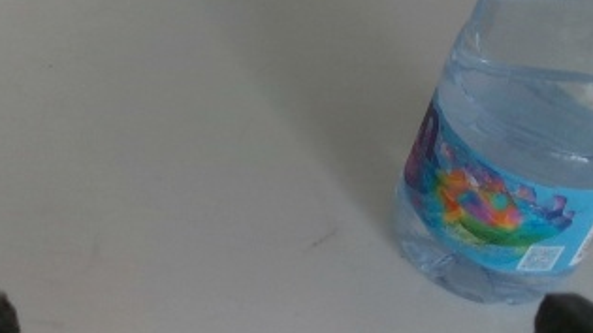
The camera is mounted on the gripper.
Depth check: is the spot at column 31, row 194 in front of the spot at column 29, row 70 from the camera's point of view?
Yes
Looking at this photo, what's the depth of the spot at column 76, row 113? Roughly is fine.
317 mm
Give an estimate of the distance between the spot at column 29, row 70 and the spot at column 31, row 194. Roughly is fine.
65 mm
What's the depth to the spot at column 541, row 142? Roughly is fine.
243 mm
Which one is closer up, the spot at column 183, row 318 or the spot at column 76, row 130?
The spot at column 183, row 318
